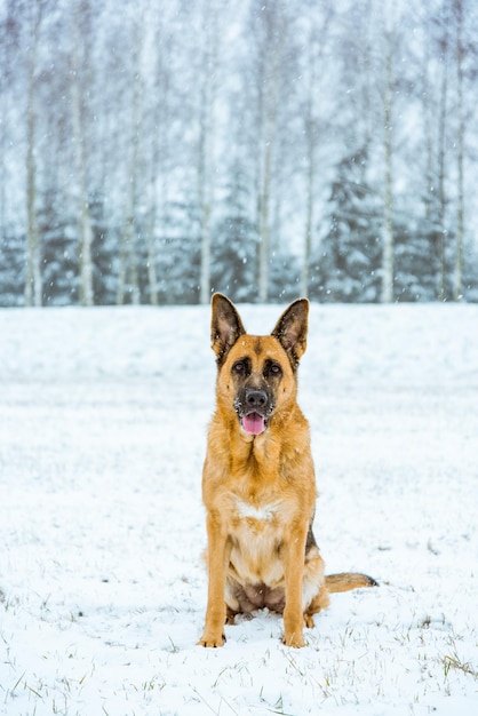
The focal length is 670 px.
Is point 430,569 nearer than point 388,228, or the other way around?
point 430,569

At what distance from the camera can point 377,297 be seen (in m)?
32.2

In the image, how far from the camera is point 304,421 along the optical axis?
14.6ft

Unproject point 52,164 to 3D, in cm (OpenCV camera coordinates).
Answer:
(-776, -805, 2781)

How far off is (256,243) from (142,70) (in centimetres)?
966

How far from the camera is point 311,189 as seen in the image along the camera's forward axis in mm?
26797

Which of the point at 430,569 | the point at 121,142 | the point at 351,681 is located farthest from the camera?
the point at 121,142

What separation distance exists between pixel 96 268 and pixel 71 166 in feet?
24.6

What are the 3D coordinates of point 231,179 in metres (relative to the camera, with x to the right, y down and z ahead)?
(-0.34, -8.14, 30.47)

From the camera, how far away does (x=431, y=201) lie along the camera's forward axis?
29.9m

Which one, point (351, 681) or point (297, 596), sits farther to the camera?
point (297, 596)

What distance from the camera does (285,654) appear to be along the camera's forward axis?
3.74 metres

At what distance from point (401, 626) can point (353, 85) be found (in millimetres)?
25251

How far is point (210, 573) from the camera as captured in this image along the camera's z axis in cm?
410

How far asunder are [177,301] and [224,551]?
32.6 meters

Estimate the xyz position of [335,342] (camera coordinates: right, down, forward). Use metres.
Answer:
(2.90, -0.46, 20.11)

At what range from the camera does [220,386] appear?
432cm

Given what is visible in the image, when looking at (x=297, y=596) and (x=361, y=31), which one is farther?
(x=361, y=31)

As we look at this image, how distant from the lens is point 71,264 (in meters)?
34.4

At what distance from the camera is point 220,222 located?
32938 mm

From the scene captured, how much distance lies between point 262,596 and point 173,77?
81.3 feet

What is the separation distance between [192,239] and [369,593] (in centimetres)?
3012

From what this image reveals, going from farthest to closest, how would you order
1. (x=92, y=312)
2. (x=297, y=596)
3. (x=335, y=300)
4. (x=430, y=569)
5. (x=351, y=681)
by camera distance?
(x=335, y=300) > (x=92, y=312) > (x=430, y=569) > (x=297, y=596) > (x=351, y=681)
